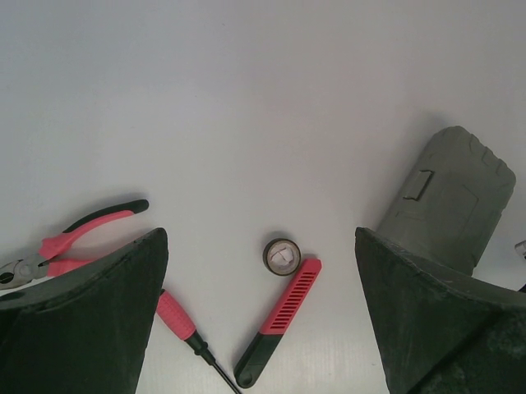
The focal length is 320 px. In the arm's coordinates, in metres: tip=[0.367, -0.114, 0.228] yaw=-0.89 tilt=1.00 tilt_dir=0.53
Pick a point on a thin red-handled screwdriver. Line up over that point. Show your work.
Thin red-handled screwdriver: pixel (170, 311)
Going straight down, the gripper lands at: (218, 234)
Error right in the picture ~ -0.049 m
Error up in the picture ~ -0.076 m
Picture right, in the arm's axes = (cos(yaw), sin(yaw)) = (cos(-0.89), sin(-0.89)) = (0.629, -0.777)
Picture up, in the arm's axes = (-sin(yaw), cos(yaw)) = (0.777, 0.629)
Move = error right * picture right + error up * picture up = -0.049 * (0.629, -0.777) + (-0.076) * (0.777, 0.629) = (-0.090, -0.010) m
Target = tip + move = (0.367, -0.114) + (-0.090, -0.010) = (0.277, -0.124) m
Distance to move = sqrt((-0.090)**2 + (-0.010)**2) = 0.091 m
Lined up already (within 0.02 m)? 0.091 >= 0.02, so no
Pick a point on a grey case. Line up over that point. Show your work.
Grey case: pixel (442, 217)
Going straight down, the gripper lands at: (218, 234)
Error right in the picture ~ 0.258 m
Error up in the picture ~ 0.019 m
Picture right, in the arm's axes = (cos(yaw), sin(yaw)) = (cos(-0.89), sin(-0.89)) = (0.629, -0.777)
Picture up, in the arm's axes = (-sin(yaw), cos(yaw)) = (0.777, 0.629)
Move = error right * picture right + error up * picture up = 0.258 * (0.629, -0.777) + 0.019 * (0.777, 0.629) = (0.177, -0.189) m
Target = tip + move = (0.367, -0.114) + (0.177, -0.189) = (0.544, -0.303) m
Distance to move = sqrt(0.177**2 + (-0.189)**2) = 0.259 m
Lined up already (within 0.02 m)? 0.259 >= 0.02, so no
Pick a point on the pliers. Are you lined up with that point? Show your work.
Pliers: pixel (46, 263)
Going straight down, the gripper lands at: (218, 234)
Error right in the picture ~ -0.166 m
Error up in the picture ~ -0.027 m
Picture right, in the arm's axes = (cos(yaw), sin(yaw)) = (cos(-0.89), sin(-0.89)) = (0.629, -0.777)
Picture up, in the arm's axes = (-sin(yaw), cos(yaw)) = (0.777, 0.629)
Move = error right * picture right + error up * picture up = -0.166 * (0.629, -0.777) + (-0.027) * (0.777, 0.629) = (-0.125, 0.112) m
Target = tip + move = (0.367, -0.114) + (-0.125, 0.112) = (0.242, -0.002) m
Distance to move = sqrt((-0.125)**2 + 0.112**2) = 0.168 m
Lined up (within 0.02 m)? 0.168 >= 0.02, so no
